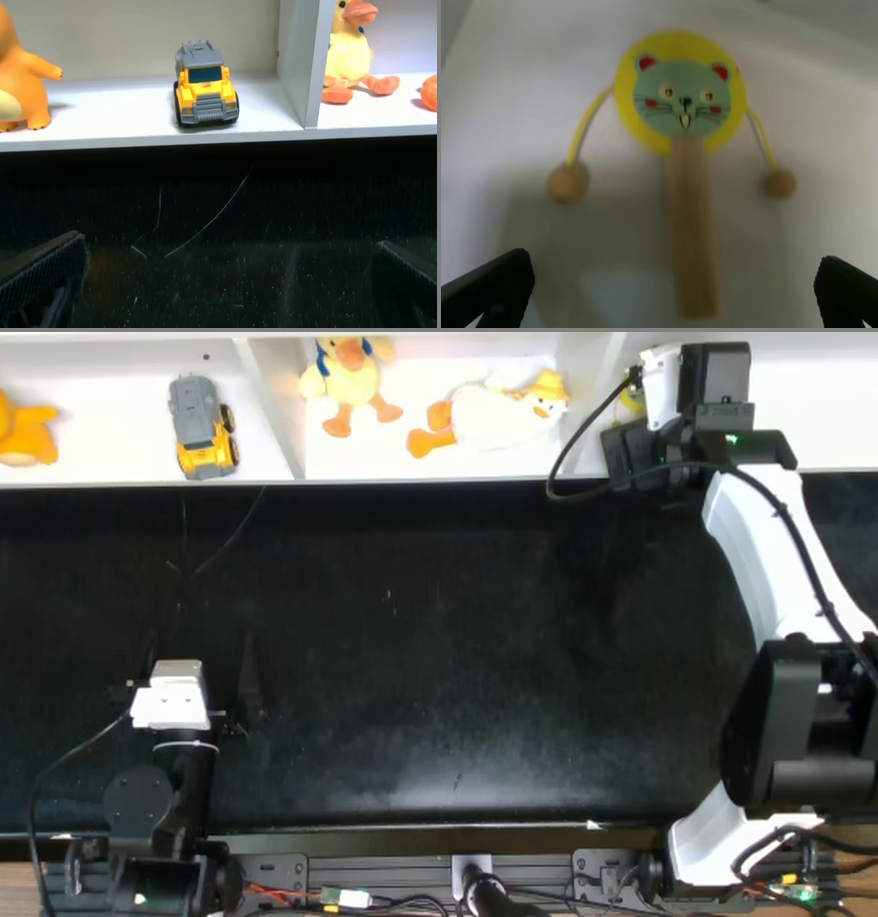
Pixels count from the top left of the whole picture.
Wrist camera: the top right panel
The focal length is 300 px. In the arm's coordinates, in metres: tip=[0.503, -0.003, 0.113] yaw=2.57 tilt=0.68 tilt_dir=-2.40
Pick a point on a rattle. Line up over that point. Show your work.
Rattle: at (680, 91)
Spot straight below the gripper: (664, 250)
Error right in the picture: about 0.002 m
Error up in the picture: about 0.062 m
Picture right, in the arm's axes = (cos(yaw), sin(yaw)) = (cos(2.57), sin(2.57)) = (-0.841, 0.541)
Picture up, in the arm's axes = (-sin(yaw), cos(yaw)) = (-0.541, -0.841)
Move = error right * picture right + error up * picture up = 0.002 * (-0.841, 0.541) + 0.062 * (-0.541, -0.841) = (-0.035, -0.051) m
New position = tip + move = (0.503, -0.003) + (-0.035, -0.051) = (0.468, -0.054) m
Length of the move = sqrt((-0.035)^2 + (-0.051)^2) = 0.062 m
Already lined up (within 0.02 m)? 0.062 >= 0.02, so no
